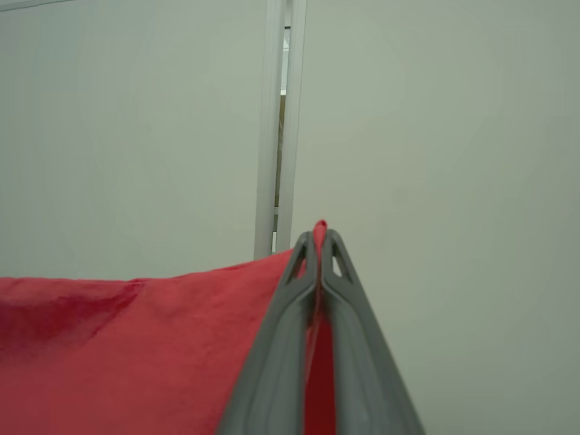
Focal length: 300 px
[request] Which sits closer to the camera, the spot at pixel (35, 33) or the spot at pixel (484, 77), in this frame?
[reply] The spot at pixel (484, 77).
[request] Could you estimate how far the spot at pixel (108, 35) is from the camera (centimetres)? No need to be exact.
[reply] Approximately 74 cm.
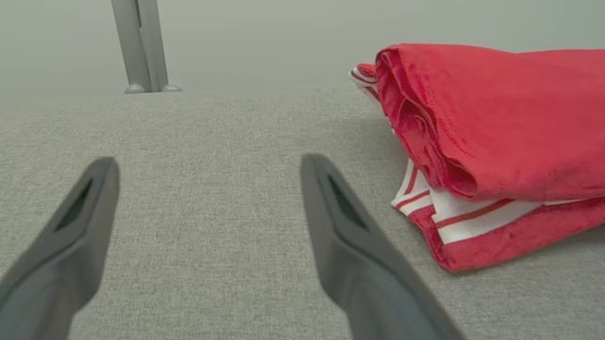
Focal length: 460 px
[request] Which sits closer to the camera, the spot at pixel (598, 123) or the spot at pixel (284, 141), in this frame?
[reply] The spot at pixel (598, 123).
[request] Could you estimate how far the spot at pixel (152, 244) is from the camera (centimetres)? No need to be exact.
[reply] Approximately 28 cm.
